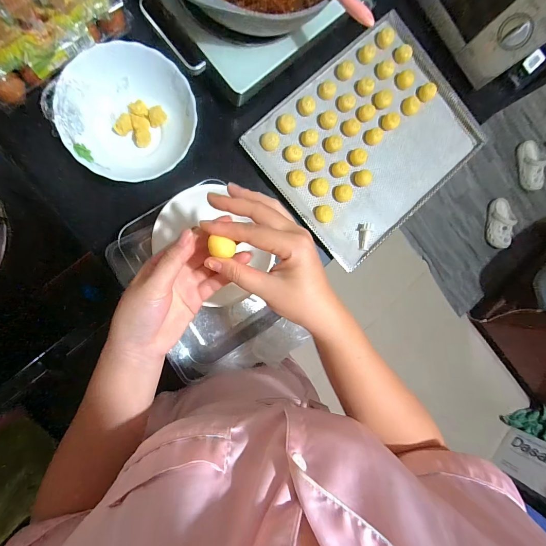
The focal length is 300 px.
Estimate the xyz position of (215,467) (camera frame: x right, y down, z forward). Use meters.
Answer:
(-0.042, 0.141, 0.205)

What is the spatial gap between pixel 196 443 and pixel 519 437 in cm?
192.6

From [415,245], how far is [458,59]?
1.117m

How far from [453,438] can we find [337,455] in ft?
6.384

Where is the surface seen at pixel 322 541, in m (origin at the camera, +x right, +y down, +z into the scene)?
(0.029, 0.162, 0.174)

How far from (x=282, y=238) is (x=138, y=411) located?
0.696 feet

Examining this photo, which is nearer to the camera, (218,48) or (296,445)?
(296,445)

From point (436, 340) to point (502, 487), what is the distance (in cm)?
164.3

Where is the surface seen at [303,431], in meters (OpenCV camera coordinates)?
(0.024, 0.130, 0.238)

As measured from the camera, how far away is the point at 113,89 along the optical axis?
45.8cm

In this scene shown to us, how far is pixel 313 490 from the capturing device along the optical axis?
18.9cm

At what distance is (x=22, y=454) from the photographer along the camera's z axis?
1.448 feet

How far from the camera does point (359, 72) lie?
0.595m

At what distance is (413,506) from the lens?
196mm

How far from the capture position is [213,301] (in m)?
0.407

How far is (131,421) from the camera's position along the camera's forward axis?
265mm

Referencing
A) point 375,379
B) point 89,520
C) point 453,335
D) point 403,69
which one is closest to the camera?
point 89,520

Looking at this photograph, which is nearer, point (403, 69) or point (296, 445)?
point (296, 445)

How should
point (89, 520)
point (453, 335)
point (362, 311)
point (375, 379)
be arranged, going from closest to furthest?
point (89, 520)
point (375, 379)
point (453, 335)
point (362, 311)

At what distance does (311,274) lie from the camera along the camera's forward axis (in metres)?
0.257

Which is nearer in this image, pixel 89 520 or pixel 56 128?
pixel 89 520

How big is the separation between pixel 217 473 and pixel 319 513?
7.3 centimetres

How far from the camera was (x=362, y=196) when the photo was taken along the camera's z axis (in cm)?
59.0
